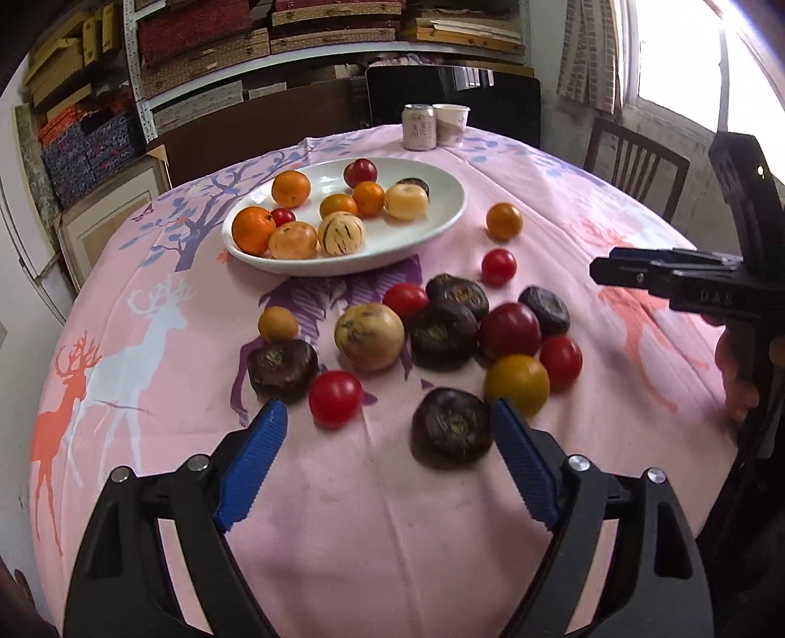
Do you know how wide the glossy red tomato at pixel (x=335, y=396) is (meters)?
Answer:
0.030 m
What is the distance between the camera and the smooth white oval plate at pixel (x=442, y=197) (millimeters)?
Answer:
303 mm
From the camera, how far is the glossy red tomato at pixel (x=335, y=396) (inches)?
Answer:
5.9 in
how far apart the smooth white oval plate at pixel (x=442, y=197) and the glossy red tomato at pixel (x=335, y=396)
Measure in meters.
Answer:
0.247 m
